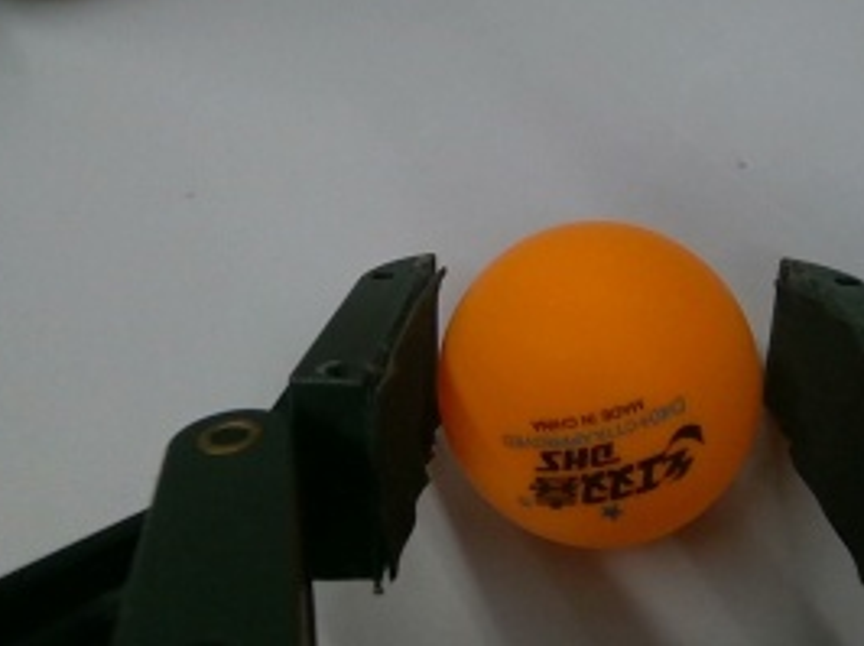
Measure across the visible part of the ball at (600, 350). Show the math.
Real size ≈ 3.8 cm
Opposite edges: (600, 222), (600, 546)
Apparent size = 546 − 222 = 324 px
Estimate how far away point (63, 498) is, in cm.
10.7
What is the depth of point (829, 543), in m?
0.098
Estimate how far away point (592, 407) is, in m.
0.073
